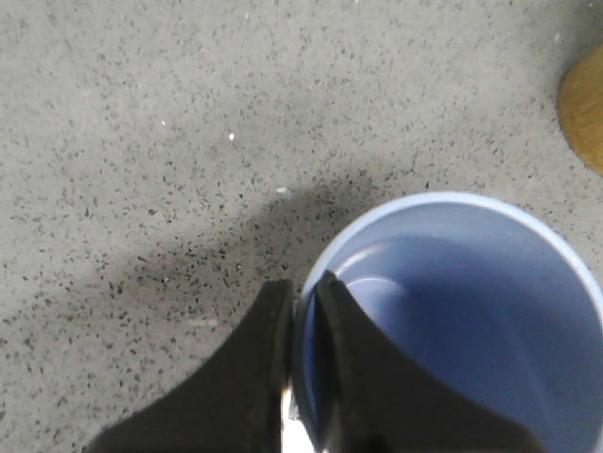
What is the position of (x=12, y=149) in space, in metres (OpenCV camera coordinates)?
(-0.131, -0.025, 0.211)

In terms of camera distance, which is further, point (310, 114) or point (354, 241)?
point (310, 114)

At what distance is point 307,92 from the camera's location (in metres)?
0.235

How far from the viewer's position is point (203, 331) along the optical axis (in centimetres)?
20.3

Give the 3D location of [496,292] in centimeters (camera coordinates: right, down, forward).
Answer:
(6.4, 2.9, 15.4)

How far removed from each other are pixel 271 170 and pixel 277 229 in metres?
0.029

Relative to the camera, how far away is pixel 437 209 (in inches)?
5.38

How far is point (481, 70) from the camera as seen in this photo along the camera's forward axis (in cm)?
25.1

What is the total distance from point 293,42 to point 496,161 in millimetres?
121

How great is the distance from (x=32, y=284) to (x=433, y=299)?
16.8cm

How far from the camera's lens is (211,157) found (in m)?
0.222

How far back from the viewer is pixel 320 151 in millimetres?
229

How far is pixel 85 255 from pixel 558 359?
18.4 cm

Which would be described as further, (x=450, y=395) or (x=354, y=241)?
(x=354, y=241)

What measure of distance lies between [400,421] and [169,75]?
0.206 metres

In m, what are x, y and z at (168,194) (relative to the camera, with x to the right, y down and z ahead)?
(-0.062, -0.005, 0.215)

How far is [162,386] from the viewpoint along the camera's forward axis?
0.645ft

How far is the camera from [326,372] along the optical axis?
0.094 meters

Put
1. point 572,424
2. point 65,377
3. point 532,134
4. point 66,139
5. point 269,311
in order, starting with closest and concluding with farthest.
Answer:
1. point 269,311
2. point 572,424
3. point 65,377
4. point 66,139
5. point 532,134

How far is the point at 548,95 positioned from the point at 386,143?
96 millimetres

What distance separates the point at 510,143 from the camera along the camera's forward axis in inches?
9.55

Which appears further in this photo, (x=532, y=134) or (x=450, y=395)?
(x=532, y=134)

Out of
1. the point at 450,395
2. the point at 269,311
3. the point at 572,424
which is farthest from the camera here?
the point at 572,424
